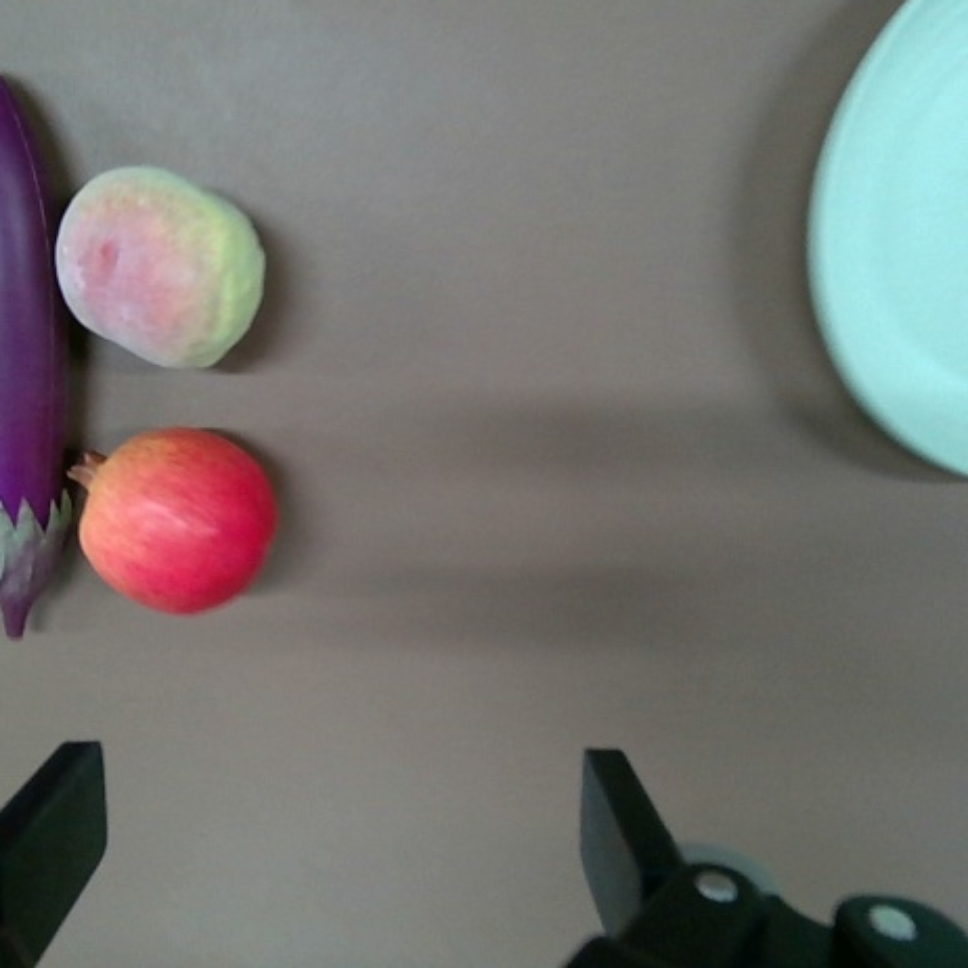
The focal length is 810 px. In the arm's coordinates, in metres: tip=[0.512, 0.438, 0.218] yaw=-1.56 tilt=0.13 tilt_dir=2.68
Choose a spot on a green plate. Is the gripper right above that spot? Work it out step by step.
Green plate: pixel (939, 191)
Going straight down, the gripper lands at: (403, 487)
Gap right in the image ≈ 0.219 m
Gap up in the image ≈ 0.127 m
Image right, in the arm's axes = (cos(yaw), sin(yaw)) = (cos(-1.56), sin(-1.56)) = (0.011, -1.000)
Image up, in the arm's axes = (-sin(yaw), cos(yaw)) = (1.000, 0.011)
Move = gap right × image right + gap up × image up = 0.219 × (0.011, -1.000) + 0.127 × (1.000, 0.011) = (0.129, -0.218) m
New position = tip + move = (0.512, 0.438) + (0.129, -0.218) = (0.641, 0.220) m
Distance to move = √(0.129² + (-0.218)²) = 0.253 m
Lined up (within 0.02 m)? 0.253 ≥ 0.02, so no
